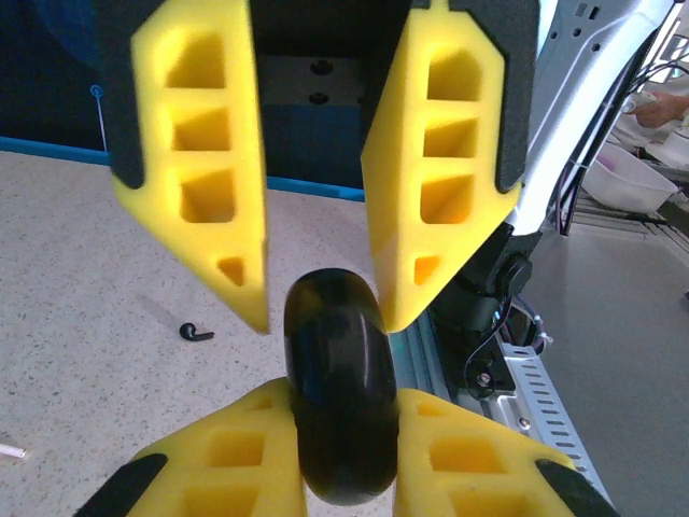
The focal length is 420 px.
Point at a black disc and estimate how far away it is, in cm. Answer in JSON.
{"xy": [334, 346], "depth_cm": 7.1}
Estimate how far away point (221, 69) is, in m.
0.080
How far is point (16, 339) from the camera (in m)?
0.368
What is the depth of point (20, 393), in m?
0.330
